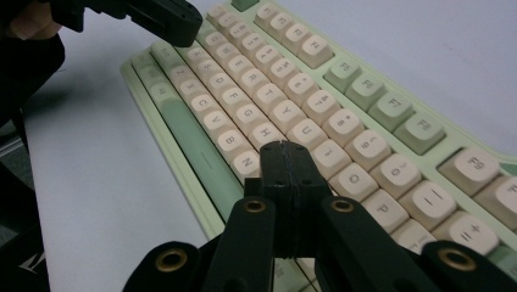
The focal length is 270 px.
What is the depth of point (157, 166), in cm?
19.2
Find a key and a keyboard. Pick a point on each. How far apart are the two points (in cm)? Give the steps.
Key: pixel (471, 168), depth ≈ 12.1 cm
Keyboard: pixel (265, 84), depth ≈ 17.8 cm
Offset in the image plane ≈ 10.7 cm
Depth offset = 17.8 - 12.1 = 5.7 cm
Distance = sqrt(offset in the image plane^2 + depth offset^2) = sqrt(10.7^2 + 5.7^2) = 12.1 cm
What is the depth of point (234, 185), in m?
0.145
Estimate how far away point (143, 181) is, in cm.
18.6
